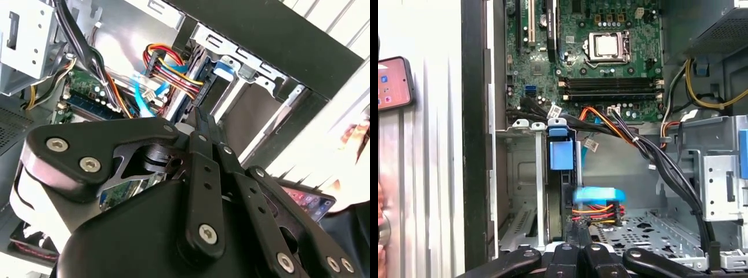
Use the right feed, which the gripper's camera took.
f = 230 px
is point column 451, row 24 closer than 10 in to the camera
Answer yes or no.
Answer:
No.
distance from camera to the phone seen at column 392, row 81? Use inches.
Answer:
13.9 in.
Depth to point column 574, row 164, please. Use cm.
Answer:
21.8 cm.
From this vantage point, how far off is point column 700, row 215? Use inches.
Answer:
9.2 in.
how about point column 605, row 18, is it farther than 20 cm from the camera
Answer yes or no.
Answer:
Yes.
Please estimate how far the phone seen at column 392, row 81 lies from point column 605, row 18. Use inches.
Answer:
13.7 in.
